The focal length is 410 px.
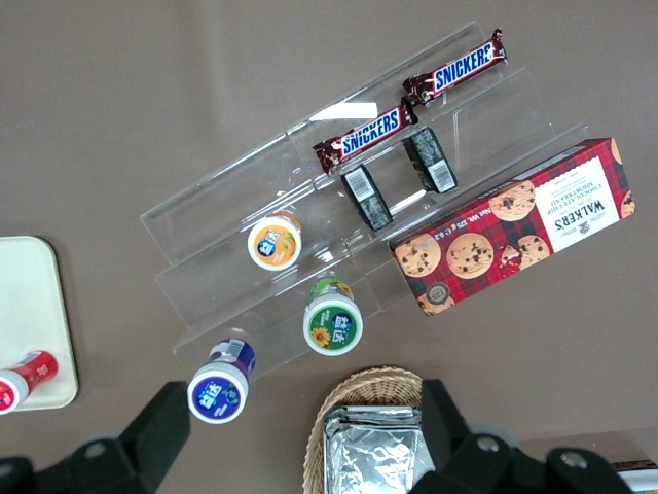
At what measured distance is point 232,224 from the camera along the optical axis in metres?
0.571

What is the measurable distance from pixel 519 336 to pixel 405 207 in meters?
0.264

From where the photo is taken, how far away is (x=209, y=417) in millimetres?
382

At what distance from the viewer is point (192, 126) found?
1.814 feet

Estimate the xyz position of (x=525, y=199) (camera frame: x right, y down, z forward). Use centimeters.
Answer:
(18.6, -4.4, 40.0)

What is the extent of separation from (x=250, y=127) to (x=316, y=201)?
0.439 feet

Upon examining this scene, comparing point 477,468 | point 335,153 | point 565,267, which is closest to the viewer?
point 477,468

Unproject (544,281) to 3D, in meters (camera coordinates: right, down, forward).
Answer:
(0.307, 0.055, 0.602)

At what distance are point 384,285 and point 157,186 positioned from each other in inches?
13.23

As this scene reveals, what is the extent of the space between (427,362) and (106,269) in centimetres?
48.8

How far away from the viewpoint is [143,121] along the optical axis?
550 millimetres

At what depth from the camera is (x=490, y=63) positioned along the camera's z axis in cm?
48.3

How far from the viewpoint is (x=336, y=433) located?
555 millimetres

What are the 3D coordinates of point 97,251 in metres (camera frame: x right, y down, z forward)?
(-0.335, 0.011, 0.578)

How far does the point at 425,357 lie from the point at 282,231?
1.126 ft

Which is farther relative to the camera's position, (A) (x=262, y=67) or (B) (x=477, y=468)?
(A) (x=262, y=67)

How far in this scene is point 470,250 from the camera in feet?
1.344

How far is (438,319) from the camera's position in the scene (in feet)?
1.998

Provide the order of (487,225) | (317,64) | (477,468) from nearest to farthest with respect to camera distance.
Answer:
(477,468)
(487,225)
(317,64)

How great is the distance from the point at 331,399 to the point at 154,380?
269 mm

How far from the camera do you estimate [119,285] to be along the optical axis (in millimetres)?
589

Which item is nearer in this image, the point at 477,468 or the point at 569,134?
the point at 477,468

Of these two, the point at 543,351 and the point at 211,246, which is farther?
the point at 543,351
